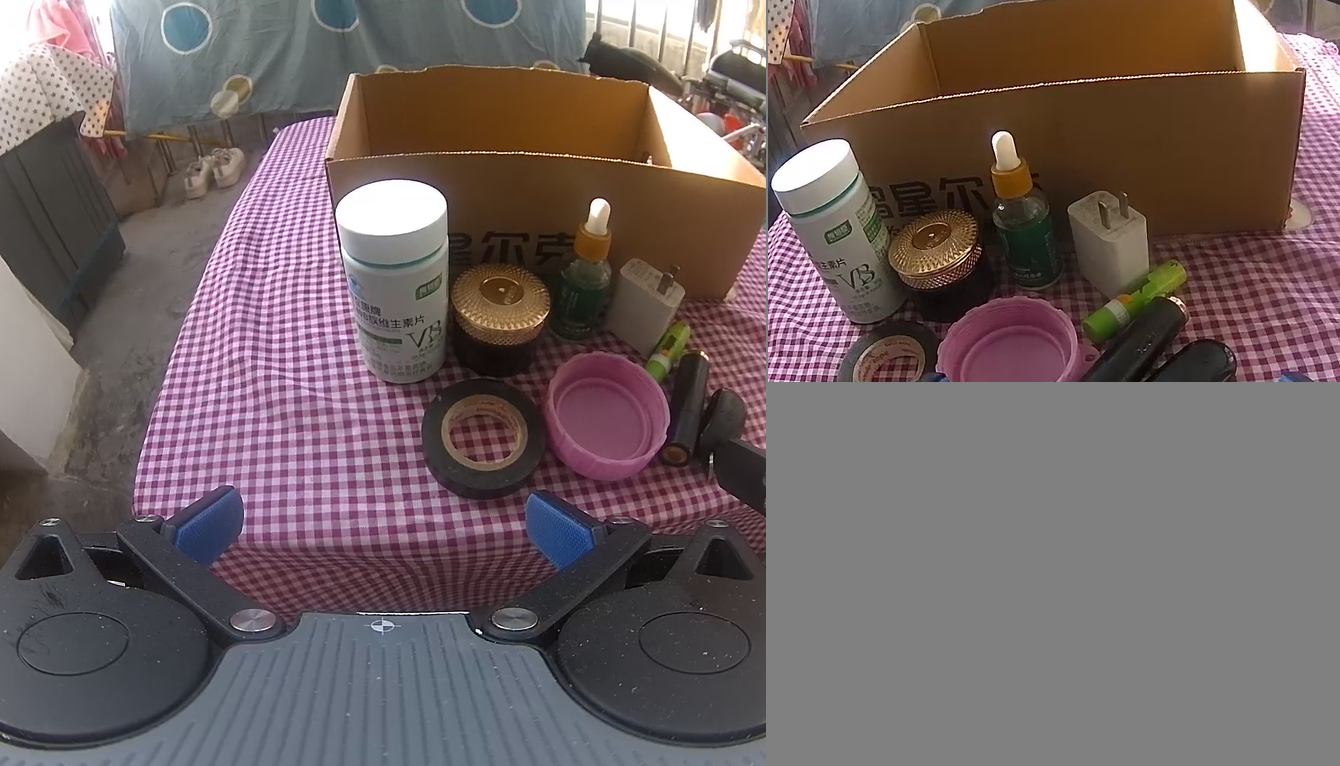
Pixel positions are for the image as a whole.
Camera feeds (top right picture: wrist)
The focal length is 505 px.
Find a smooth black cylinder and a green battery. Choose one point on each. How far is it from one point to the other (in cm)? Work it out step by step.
Smooth black cylinder: pixel (1131, 364), depth ≈ 21.8 cm
Green battery: pixel (1138, 301), depth ≈ 25.2 cm
Gap across the image ≈ 2.5 cm
Depth gap = 25.2 - 21.8 = 3.4 cm
Distance = √(gap across the image² + depth gap²) = √(2.5² + 3.4²) = 4.2 cm
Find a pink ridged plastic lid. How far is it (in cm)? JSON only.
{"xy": [1013, 364], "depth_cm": 24.0}
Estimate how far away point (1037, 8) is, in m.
0.392
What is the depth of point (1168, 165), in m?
0.267
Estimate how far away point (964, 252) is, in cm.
25.1
